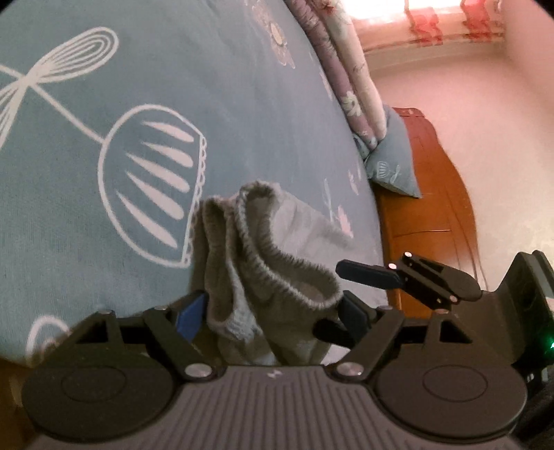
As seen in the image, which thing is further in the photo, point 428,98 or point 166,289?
point 428,98

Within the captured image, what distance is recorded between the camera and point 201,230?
0.469 ft

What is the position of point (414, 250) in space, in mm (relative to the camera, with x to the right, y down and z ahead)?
(769, 77, 1263)

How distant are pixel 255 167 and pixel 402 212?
1.375m

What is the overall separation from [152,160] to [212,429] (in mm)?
119

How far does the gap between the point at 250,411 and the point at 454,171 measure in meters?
1.863

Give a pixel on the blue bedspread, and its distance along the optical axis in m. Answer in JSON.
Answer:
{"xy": [241, 104], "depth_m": 0.211}

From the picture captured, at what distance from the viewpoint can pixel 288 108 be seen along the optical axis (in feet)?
1.096

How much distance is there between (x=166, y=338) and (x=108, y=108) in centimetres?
10.4

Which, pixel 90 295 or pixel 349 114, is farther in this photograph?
pixel 349 114

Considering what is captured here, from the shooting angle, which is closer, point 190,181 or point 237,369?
point 237,369

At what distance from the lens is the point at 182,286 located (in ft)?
0.407

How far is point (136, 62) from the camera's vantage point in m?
0.106

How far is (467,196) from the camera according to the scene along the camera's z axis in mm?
1297

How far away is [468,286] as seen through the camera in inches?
7.52

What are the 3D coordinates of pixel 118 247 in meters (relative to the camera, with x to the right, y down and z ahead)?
(-0.065, 0.005, 0.095)

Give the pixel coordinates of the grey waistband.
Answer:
[273, 242]

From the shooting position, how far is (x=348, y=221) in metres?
0.575

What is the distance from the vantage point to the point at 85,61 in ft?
0.251
